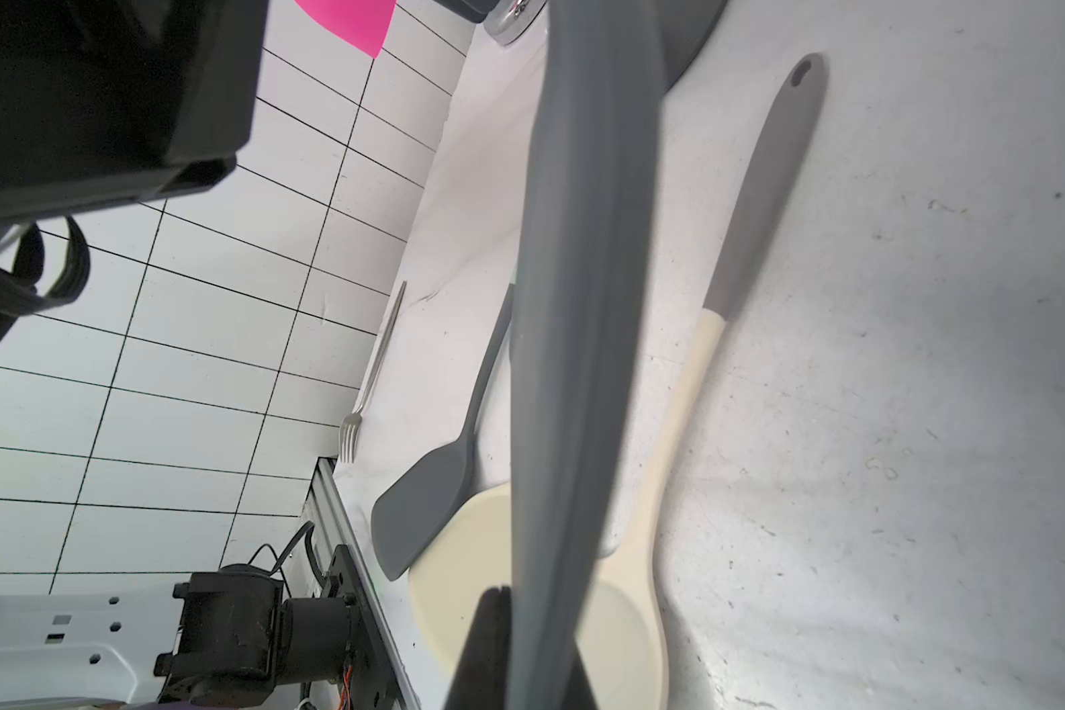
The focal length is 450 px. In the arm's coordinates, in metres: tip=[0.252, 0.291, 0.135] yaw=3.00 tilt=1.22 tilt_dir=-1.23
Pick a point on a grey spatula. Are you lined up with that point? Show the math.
Grey spatula: at (416, 507)
Spot straight below the gripper: (779, 623)
Offset right in the image ≈ -0.237 m
Offset up in the image ≈ 0.072 m
Image right, in the arm's axes = (cos(yaw), sin(yaw)) = (cos(3.00), sin(3.00)) = (-0.990, 0.141)
Image up, in the arm's axes = (-sin(yaw), cos(yaw)) = (-0.141, -0.990)
Move = offset right · image right + offset up · image up = -0.237 · (-0.990, 0.141) + 0.072 · (-0.141, -0.990) = (0.224, -0.105) m
Goal = tip + move = (0.252, 0.291) + (0.224, -0.105) = (0.476, 0.186) m
Distance to move = √(0.224² + (-0.105)²) = 0.247 m
Lined up (within 0.02 m)? 0.247 ≥ 0.02, so no
